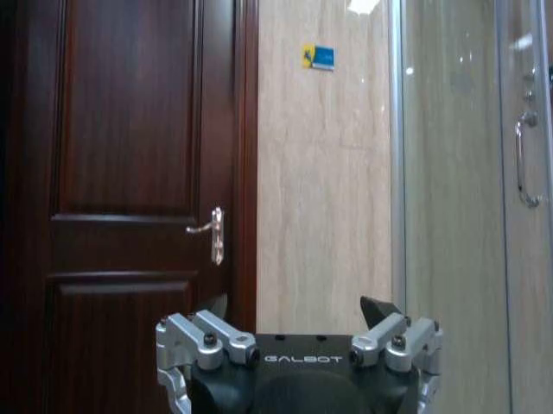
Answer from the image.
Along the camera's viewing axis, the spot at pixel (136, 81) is 93 cm out.
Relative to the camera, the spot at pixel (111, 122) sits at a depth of 90 cm.
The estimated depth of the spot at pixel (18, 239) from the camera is 82 cm.
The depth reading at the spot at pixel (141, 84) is 93 cm.
